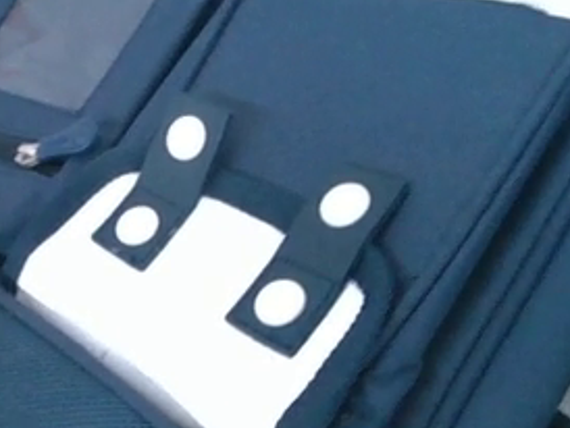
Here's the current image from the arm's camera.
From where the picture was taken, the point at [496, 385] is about 19.5 centimetres away.
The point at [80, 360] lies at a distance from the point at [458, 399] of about 9.7 centimetres.
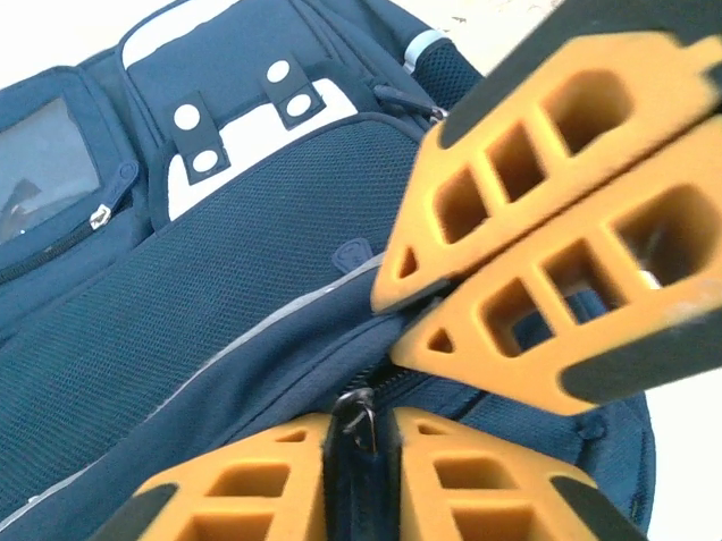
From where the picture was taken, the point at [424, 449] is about 7.2 centimetres away.
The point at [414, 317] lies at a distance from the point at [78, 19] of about 46.8 centimetres.
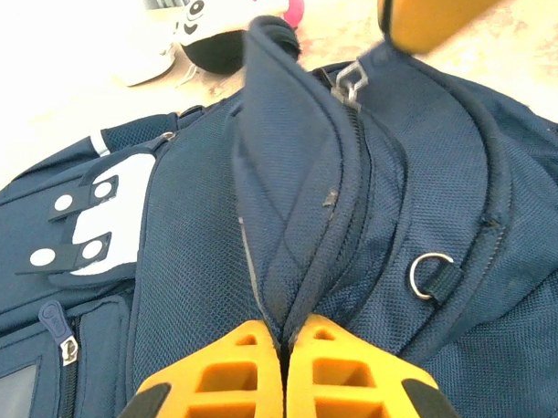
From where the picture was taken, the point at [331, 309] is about 10.5 centimetres away.
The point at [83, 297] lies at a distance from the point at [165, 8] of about 69.9 centimetres.
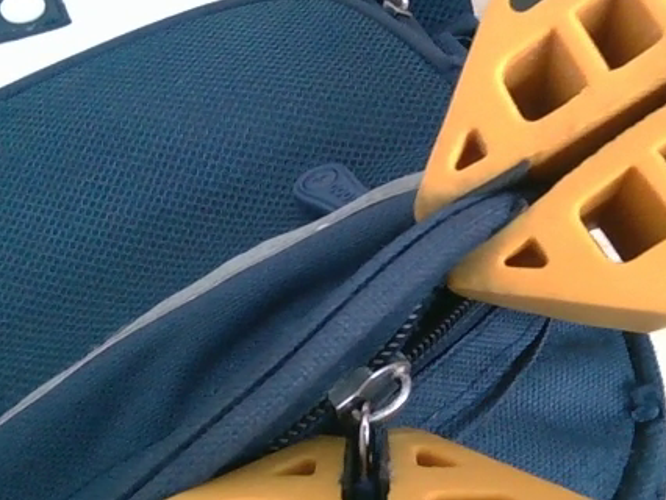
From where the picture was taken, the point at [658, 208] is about 7.2 centimetres away.
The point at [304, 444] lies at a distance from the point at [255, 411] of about 1.0 centimetres.
